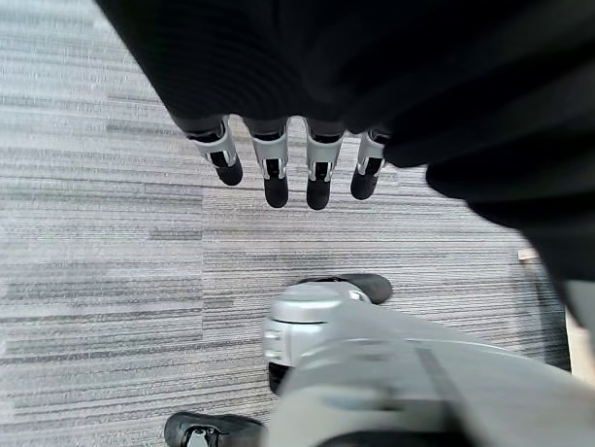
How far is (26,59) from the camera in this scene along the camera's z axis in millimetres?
571

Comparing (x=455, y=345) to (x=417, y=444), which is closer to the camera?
(x=417, y=444)

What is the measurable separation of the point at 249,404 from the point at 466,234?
584 millimetres

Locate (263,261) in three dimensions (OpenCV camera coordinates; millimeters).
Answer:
(-64, 74, 570)

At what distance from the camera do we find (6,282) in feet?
1.644

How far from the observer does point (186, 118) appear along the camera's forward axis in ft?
0.277

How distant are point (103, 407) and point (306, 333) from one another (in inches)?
18.21

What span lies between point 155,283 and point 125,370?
152 millimetres

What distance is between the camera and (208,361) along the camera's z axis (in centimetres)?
52.7

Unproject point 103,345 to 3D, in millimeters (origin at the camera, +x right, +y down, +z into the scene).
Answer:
(-325, 206, 506)

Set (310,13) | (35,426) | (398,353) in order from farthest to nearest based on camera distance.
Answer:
(35,426) → (398,353) → (310,13)

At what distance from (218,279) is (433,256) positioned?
0.453 meters

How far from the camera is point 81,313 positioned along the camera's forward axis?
509 mm

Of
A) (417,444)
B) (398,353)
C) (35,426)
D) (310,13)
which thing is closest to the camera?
(310,13)

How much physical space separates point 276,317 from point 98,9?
70.7 cm

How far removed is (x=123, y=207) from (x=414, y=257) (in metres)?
0.573

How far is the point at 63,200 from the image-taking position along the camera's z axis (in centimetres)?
54.2

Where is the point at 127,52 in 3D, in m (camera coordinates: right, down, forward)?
(-0.320, -0.321, 0.610)

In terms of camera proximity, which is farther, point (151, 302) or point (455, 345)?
point (151, 302)

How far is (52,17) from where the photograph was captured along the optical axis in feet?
1.953

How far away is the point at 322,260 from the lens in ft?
1.926

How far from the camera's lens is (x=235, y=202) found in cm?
58.4

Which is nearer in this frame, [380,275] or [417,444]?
[417,444]
